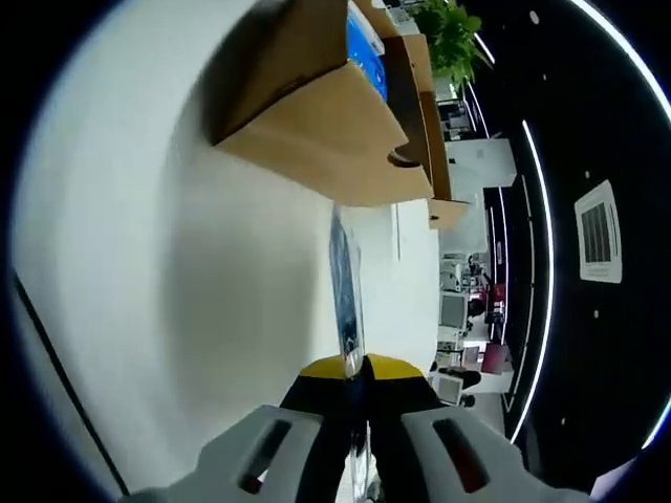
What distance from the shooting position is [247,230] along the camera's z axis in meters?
0.125

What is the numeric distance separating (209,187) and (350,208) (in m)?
0.162

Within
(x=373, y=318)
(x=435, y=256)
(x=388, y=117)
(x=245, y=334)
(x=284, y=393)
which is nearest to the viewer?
(x=388, y=117)

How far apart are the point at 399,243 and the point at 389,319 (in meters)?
0.137

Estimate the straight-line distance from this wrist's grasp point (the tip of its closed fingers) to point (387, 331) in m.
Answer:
0.215

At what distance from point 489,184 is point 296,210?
529.7cm

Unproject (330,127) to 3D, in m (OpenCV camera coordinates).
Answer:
(-0.009, -0.062, 0.095)

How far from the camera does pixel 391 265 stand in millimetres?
349

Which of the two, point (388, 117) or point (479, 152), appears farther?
point (479, 152)

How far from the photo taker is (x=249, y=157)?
118 millimetres

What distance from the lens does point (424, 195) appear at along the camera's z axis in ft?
0.608

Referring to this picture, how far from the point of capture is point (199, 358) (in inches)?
3.43

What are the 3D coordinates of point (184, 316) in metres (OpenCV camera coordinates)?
(-0.083, 0.031, 0.084)

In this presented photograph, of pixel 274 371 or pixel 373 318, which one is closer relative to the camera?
pixel 274 371

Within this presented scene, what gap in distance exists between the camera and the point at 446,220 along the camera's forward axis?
26.0cm

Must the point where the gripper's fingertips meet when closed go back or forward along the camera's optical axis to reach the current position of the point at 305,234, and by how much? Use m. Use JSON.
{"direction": "forward", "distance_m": 0.045}

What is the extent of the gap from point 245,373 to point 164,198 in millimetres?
110

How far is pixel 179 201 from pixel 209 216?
0.065 ft

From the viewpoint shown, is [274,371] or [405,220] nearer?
[274,371]

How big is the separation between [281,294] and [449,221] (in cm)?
22.1

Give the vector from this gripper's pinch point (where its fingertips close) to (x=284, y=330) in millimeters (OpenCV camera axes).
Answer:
(-58, -1, 19)

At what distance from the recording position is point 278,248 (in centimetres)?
14.6

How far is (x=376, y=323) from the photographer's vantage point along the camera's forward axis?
29.2 centimetres

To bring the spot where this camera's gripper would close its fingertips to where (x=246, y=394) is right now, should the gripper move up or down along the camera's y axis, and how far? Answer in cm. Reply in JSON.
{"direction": "down", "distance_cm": 3.4}

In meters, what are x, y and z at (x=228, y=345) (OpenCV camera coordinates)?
(-0.070, 0.052, 0.105)

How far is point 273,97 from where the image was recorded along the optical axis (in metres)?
0.077

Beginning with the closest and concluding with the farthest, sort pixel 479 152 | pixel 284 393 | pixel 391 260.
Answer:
pixel 284 393, pixel 391 260, pixel 479 152
